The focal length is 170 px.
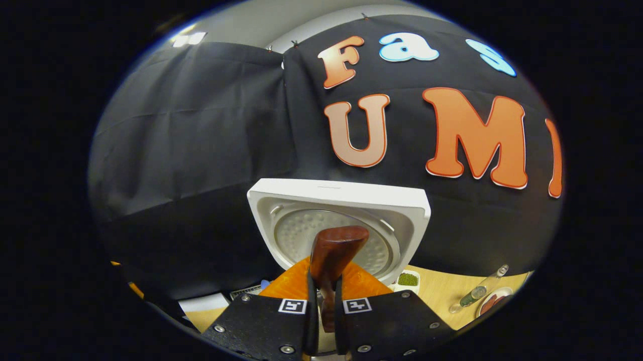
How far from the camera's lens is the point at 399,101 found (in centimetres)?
39.7

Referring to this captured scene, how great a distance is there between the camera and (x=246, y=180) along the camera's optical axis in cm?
85.0

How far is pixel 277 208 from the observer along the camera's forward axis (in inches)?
8.71

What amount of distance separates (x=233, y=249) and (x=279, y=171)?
620 millimetres

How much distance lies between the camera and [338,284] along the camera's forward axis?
88mm

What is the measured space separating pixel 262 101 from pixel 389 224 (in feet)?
3.000

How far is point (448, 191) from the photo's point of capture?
38.2cm

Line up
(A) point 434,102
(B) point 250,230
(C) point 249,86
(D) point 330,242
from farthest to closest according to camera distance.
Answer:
(B) point 250,230 > (C) point 249,86 > (A) point 434,102 > (D) point 330,242

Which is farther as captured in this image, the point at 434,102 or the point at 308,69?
the point at 308,69

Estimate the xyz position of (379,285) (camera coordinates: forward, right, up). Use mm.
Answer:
(82, 39, -78)

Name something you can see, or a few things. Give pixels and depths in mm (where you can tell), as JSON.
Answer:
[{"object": "plastic bottle", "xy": [471, 297]}, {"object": "lid", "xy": [337, 220], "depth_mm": 196}]

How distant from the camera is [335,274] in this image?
91 millimetres

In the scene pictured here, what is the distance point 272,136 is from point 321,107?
1.123 feet

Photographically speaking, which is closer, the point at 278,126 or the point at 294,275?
the point at 294,275

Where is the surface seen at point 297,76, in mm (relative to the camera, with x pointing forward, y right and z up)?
(651, -129, 635)

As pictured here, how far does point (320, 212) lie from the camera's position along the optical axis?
199 mm

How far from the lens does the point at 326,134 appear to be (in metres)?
0.653

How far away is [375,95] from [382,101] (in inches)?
1.50
